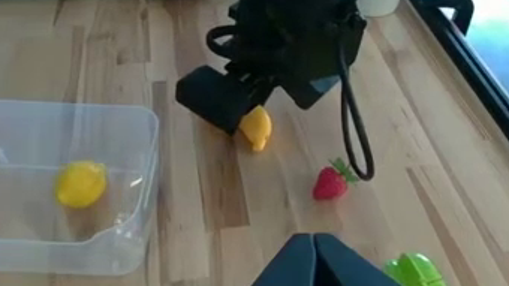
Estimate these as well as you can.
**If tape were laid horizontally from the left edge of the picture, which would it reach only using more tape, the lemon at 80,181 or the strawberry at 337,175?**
the strawberry

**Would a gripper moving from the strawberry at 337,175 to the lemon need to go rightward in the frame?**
no

